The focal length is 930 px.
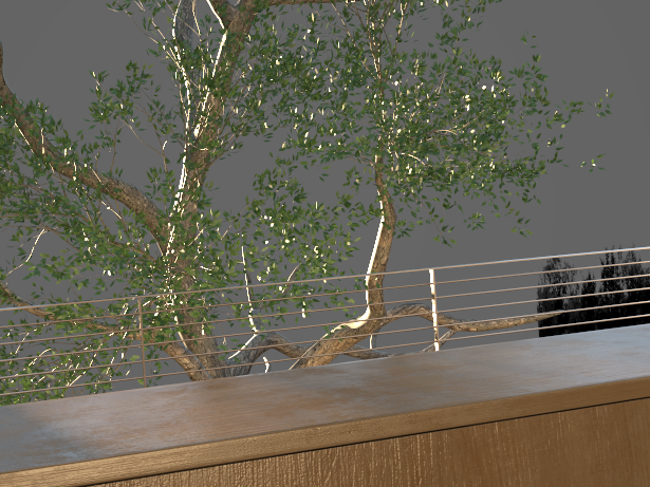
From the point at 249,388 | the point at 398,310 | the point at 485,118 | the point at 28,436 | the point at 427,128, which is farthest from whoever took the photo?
the point at 398,310

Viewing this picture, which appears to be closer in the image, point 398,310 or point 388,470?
point 388,470

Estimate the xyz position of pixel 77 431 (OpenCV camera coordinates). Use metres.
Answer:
(-0.23, 0.18, 0.91)

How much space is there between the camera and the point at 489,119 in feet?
23.8

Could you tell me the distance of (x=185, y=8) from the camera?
14.8 m

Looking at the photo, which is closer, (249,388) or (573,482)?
(573,482)

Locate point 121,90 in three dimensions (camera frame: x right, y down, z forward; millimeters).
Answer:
(-1859, -1403, 8547)

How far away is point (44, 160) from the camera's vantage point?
7.88m

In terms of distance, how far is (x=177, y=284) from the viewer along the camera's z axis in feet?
26.3

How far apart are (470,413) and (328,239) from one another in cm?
755

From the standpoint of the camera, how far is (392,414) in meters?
0.87

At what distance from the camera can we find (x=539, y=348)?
1.18 m

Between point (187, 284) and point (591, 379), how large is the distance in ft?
40.8

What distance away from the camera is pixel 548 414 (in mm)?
918

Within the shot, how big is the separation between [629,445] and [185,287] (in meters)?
12.4

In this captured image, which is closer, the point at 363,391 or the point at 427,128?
the point at 363,391

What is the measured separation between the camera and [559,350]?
115 cm

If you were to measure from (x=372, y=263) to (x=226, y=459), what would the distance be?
390 inches

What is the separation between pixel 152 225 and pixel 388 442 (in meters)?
12.3

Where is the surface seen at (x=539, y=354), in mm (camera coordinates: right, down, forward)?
(259, 134, 1130)

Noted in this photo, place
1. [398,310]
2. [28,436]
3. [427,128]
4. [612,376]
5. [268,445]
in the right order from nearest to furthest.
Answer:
[268,445] → [28,436] → [612,376] → [427,128] → [398,310]

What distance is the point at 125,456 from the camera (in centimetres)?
80

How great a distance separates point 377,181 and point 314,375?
8.94 m
